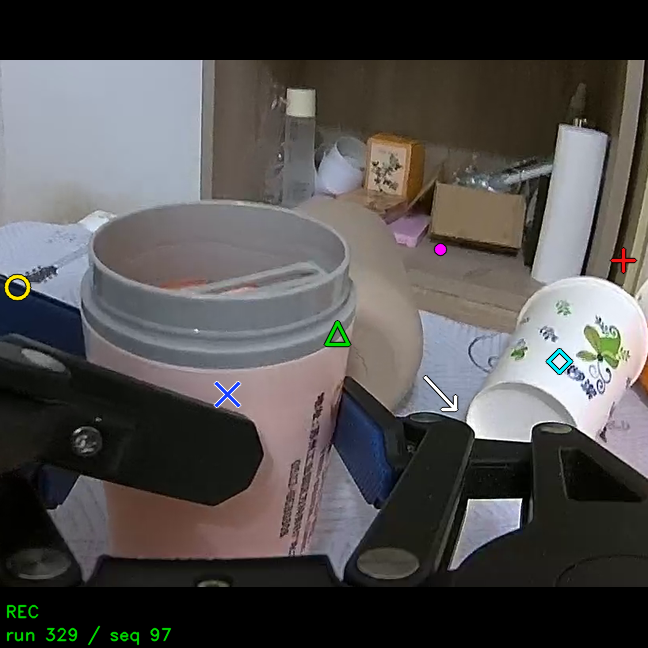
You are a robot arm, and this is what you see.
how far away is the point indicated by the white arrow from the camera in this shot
The depth is 28 cm.

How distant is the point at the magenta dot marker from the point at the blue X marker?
Estimated: 63 cm.

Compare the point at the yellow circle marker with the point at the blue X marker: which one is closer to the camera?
the point at the blue X marker

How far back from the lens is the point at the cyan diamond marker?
It's 22 cm away.

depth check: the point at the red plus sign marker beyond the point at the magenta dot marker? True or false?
False

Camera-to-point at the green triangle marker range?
I'd say 11 cm.

